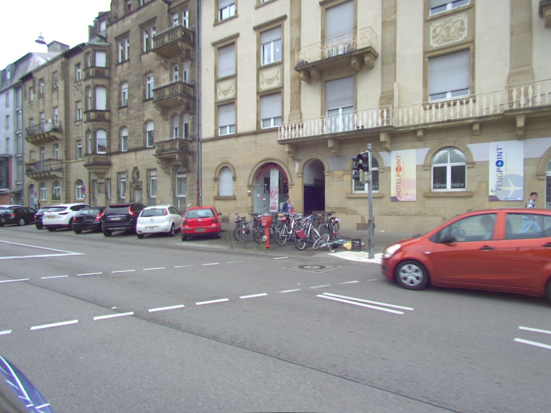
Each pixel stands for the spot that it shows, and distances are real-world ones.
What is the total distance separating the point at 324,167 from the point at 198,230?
29.6ft

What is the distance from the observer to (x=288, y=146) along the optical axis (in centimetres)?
1774

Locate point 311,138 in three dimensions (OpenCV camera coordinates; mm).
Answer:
(1755, -3208, 16710)

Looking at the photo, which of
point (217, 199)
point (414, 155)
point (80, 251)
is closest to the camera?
point (80, 251)

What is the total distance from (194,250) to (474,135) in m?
11.7

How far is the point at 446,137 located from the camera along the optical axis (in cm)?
1393

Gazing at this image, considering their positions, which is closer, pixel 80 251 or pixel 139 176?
pixel 80 251

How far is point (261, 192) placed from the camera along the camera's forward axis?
21290mm

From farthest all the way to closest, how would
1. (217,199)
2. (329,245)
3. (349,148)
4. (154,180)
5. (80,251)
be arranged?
(154,180), (217,199), (349,148), (80,251), (329,245)

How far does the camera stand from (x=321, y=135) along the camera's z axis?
1660 centimetres

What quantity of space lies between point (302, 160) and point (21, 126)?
128 ft

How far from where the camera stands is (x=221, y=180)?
22.0 m

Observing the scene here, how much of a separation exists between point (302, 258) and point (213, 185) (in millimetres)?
13318

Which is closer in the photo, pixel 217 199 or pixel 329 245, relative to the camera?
pixel 329 245

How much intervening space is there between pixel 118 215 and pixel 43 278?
10.5 m

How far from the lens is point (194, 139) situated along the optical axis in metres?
23.2

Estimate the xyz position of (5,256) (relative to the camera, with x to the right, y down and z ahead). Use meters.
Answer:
(-8.71, 1.56, 11.41)

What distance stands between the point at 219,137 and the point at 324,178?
8.47 meters

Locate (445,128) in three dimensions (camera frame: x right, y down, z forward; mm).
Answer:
(7032, -3134, 13938)

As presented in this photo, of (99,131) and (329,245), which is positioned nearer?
(329,245)

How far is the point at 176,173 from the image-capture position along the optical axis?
24.7 metres

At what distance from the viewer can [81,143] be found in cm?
3276

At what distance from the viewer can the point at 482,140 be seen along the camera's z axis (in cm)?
1315
